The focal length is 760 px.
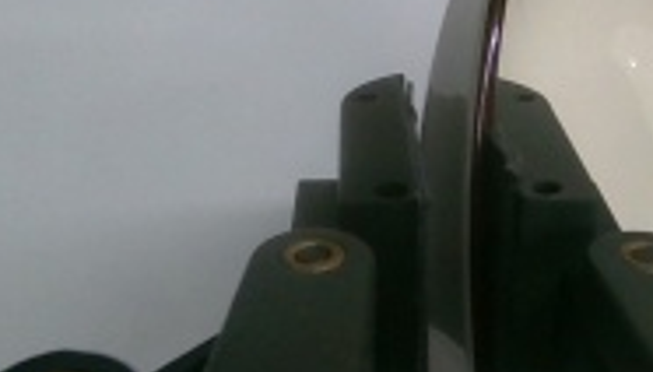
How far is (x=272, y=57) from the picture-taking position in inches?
9.49

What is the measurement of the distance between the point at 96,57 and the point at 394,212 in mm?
158

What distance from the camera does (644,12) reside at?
0.629 feet

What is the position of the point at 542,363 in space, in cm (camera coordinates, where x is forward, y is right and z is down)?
(8.6, 2.5, 2.0)

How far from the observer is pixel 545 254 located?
83 millimetres

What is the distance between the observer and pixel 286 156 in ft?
0.739

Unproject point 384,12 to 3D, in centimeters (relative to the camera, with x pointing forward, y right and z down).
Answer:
(26.9, 2.1, -6.2)

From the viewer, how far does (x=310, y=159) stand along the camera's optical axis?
22.8 cm

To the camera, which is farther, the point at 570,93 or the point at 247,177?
the point at 247,177

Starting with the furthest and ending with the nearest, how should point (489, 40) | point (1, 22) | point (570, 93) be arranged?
point (1, 22)
point (570, 93)
point (489, 40)

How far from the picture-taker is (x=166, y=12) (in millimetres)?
236

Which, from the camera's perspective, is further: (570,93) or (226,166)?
(226,166)

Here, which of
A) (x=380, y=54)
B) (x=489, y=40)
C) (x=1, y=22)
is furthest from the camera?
(x=380, y=54)

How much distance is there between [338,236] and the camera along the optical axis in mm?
81

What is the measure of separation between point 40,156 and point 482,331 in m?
0.148

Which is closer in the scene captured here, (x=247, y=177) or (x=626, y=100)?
(x=626, y=100)

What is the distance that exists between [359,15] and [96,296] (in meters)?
0.133

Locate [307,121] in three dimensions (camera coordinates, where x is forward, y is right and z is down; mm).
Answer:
(234, -5, -20)

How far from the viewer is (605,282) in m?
0.072

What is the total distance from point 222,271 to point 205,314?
0.041 feet

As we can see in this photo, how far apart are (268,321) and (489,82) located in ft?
0.148

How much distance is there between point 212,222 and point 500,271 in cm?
13.0

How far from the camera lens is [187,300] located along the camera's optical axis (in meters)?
0.195
